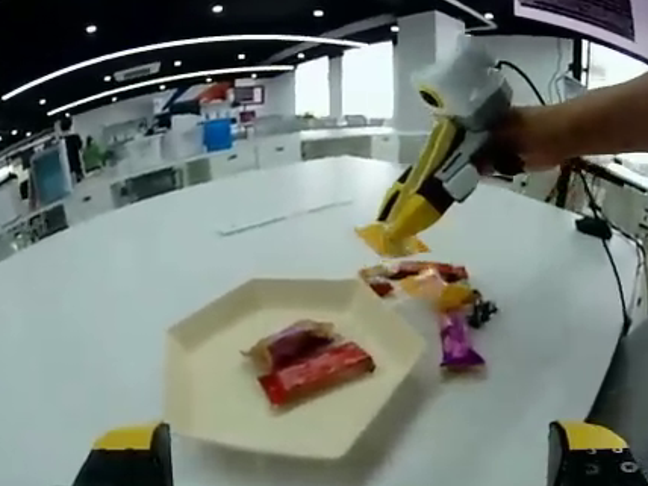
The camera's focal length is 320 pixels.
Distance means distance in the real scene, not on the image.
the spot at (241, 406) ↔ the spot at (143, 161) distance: 240.7 cm
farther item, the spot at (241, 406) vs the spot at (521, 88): the spot at (521, 88)
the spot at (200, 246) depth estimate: 53.6 cm
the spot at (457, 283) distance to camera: 35.8 cm
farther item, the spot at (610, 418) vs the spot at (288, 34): the spot at (288, 34)
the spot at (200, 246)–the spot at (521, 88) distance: 510.1 cm
